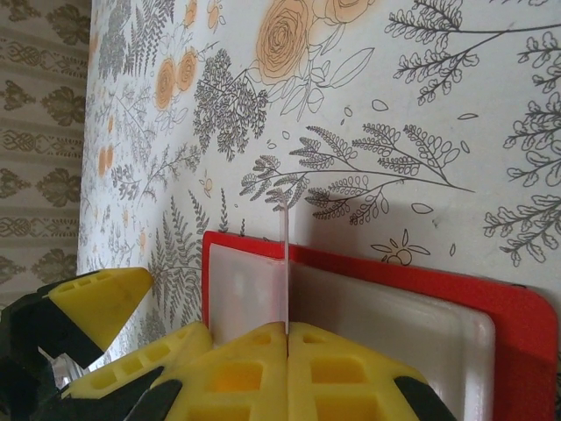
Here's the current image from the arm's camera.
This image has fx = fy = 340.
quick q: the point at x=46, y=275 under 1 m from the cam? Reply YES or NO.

YES

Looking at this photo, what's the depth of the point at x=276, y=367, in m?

0.068 m

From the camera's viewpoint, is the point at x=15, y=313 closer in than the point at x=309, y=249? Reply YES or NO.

NO

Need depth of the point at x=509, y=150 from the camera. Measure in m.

0.082 m

